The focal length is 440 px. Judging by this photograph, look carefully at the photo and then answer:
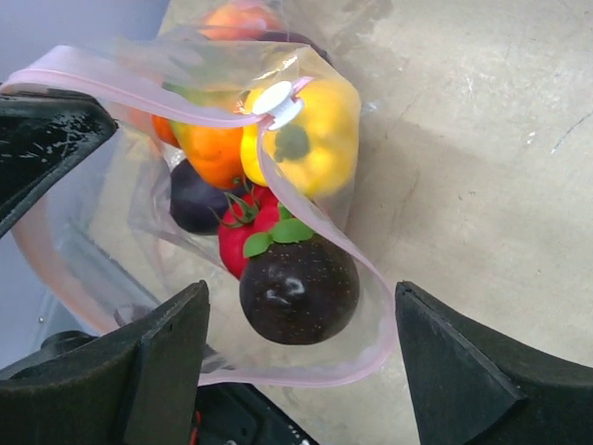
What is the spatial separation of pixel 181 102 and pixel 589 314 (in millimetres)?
241

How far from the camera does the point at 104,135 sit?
0.144 meters

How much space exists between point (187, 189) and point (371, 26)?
198 millimetres

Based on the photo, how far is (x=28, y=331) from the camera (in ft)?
1.998

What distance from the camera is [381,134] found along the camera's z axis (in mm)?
333

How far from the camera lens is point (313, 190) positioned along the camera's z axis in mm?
241

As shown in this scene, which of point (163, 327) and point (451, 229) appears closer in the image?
point (163, 327)

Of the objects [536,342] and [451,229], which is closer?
[536,342]

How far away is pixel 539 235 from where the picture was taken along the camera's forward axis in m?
0.259

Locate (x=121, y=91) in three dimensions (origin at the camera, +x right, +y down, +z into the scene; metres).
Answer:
(-0.055, -0.041, 0.139)

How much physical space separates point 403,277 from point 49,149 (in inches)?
9.31

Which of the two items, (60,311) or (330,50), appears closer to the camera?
(330,50)

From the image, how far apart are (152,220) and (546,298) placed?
39.0 centimetres

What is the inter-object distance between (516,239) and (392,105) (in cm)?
13.5

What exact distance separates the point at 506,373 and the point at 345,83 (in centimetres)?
20.3

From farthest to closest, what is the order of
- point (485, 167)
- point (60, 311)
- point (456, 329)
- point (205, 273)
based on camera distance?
point (60, 311)
point (205, 273)
point (485, 167)
point (456, 329)

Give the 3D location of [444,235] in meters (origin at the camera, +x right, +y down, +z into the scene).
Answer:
(0.101, 0.009, 0.294)

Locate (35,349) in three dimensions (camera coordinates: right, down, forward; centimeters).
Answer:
(-36.5, 17.8, 61.3)

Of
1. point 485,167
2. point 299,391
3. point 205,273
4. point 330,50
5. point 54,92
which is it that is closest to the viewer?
point 54,92

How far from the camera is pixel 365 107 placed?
1.134 ft

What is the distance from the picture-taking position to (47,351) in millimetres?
310

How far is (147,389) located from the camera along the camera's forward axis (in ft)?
0.300

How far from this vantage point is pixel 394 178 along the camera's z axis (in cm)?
32.2
